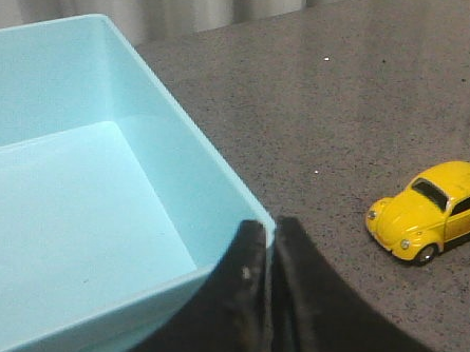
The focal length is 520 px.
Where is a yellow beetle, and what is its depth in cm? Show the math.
Position in the image: (454, 199)
Endpoints: (422, 173), (455, 239)
Size in the image = sqrt((455 - 422)^2 + (239 - 173)^2) = 74 px
Actual size ≈ 4.6 cm
Distance = focal length * actual size / size in the image = 520 * 4.6 / 74 = 32.3 cm
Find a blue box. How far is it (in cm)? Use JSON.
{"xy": [83, 207], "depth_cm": 36.7}
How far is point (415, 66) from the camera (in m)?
0.58
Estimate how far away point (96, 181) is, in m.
0.39
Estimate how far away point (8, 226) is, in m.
0.35
